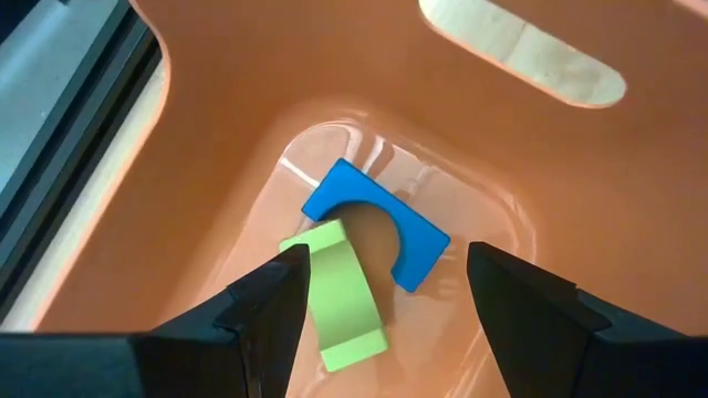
[request] I'd like the distance from the camera to the green arch seen at [337, 292]. (Unit: centimetres)
[reply] 15.6 cm
[request] Give an estimate of the distance between the green arch seen at [337, 292] and the blue arch seen at [389, 197]. (Unit: centimetres)
[reply] 4.7 cm
[request] I'm trying to tell which is farther from the camera, the spot at pixel [267, 111] or the spot at pixel [651, 81].
[reply] the spot at pixel [267, 111]
[request] Does the blue arch seen at [389, 197] or the spot at pixel [562, 85] sit farther from the camera?
[reply] the spot at pixel [562, 85]
[request] Depth estimate for the spot at pixel [642, 90], please. (Unit: centimetres)
[reply] 8.8 cm
[request] Estimate depth: the spot at pixel [212, 136]. (Unit: centimetres)
[reply] 14.1 cm
[request] Less than 37 cm between the lens and the spot at pixel [551, 184]? (Y/N)
[reply] Y
